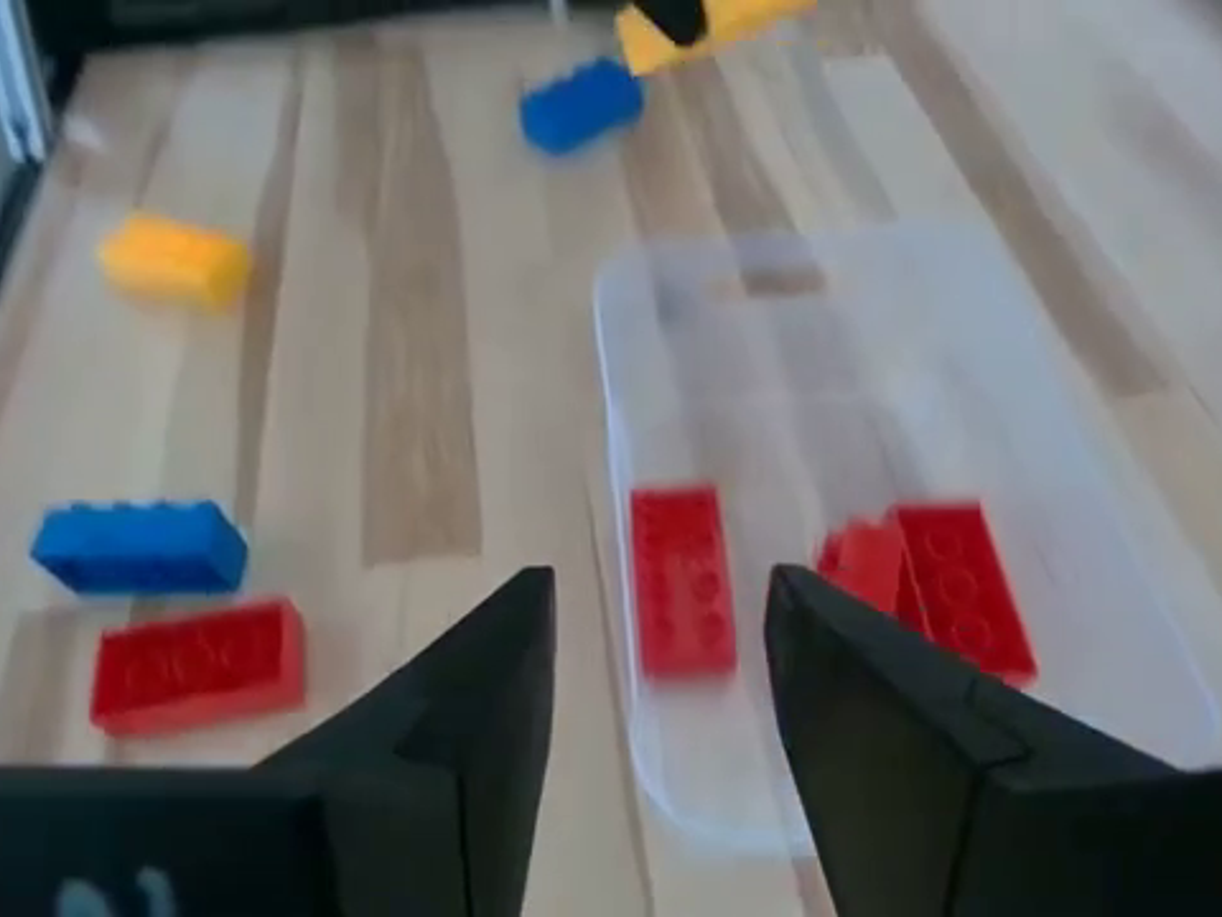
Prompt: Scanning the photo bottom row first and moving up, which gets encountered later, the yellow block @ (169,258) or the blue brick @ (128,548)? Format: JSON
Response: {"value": "the yellow block"}

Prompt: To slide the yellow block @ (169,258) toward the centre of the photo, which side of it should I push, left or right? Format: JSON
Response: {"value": "left"}

